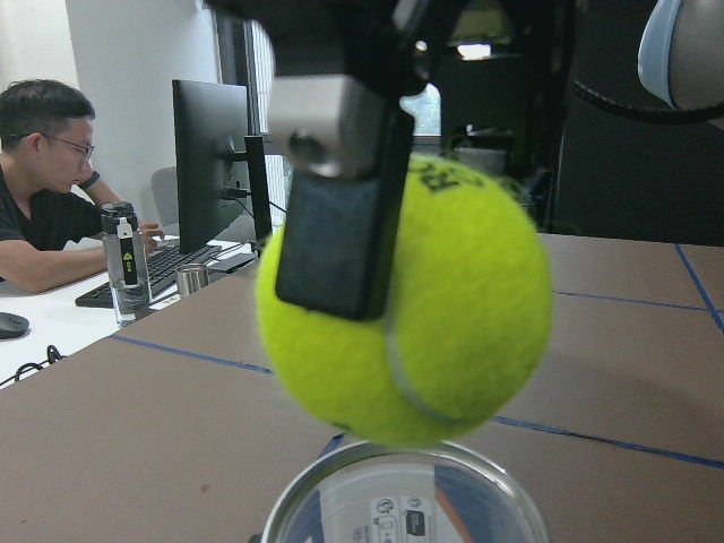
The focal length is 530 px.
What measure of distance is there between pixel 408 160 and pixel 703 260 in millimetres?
1123

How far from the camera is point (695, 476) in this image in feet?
1.49

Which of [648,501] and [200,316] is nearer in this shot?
[648,501]

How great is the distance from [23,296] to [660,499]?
49.31 inches

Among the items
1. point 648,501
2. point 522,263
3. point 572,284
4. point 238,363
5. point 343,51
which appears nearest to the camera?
point 343,51

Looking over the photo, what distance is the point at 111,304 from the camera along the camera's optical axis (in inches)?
43.46

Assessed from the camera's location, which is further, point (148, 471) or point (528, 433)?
point (528, 433)

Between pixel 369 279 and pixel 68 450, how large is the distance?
0.51 metres

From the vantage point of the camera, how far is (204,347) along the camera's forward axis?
709mm

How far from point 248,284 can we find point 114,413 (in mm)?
411

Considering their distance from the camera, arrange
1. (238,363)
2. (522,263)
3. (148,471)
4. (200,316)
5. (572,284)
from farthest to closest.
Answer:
(572,284)
(200,316)
(238,363)
(148,471)
(522,263)

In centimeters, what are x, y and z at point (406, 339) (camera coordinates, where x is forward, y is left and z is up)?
(13.6, -1.1, -1.7)

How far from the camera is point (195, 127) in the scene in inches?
39.09

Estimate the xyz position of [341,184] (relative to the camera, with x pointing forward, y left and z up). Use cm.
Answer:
(11.8, 0.5, 2.0)

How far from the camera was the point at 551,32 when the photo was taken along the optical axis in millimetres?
189

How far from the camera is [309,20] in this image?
0.333 feet

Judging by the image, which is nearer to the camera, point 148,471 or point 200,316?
point 148,471

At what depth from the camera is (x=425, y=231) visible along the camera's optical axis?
13.3 cm

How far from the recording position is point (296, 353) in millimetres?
144

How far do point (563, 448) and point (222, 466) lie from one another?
12.50 inches

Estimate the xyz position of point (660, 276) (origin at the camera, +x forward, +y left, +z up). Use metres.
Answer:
(0.950, -0.537, -0.004)

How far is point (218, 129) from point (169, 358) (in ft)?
2.00

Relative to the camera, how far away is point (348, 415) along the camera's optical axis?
5.89 inches
